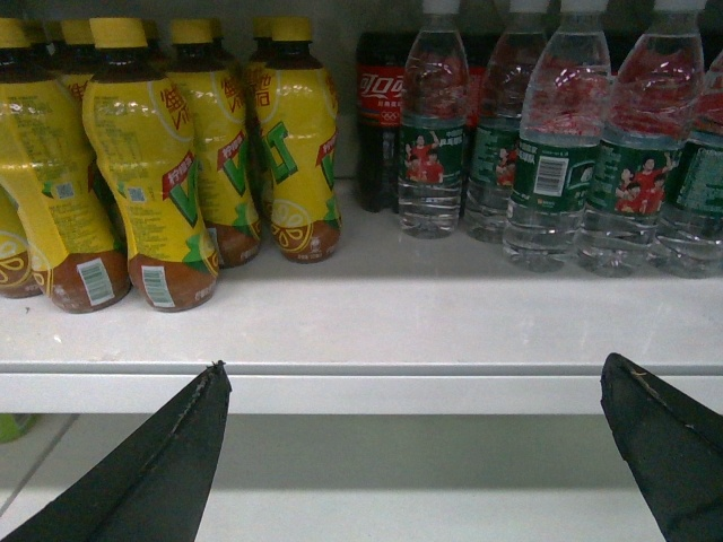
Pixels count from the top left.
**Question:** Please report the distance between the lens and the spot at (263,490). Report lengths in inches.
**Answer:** 20.2 inches

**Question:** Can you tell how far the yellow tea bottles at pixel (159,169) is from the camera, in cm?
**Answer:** 30.2 centimeters

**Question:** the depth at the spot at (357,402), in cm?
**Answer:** 31.3 centimeters

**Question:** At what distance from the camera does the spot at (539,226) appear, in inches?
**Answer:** 15.6 inches

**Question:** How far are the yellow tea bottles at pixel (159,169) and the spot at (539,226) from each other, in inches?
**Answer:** 12.0 inches

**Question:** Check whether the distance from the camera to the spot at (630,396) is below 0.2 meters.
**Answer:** yes

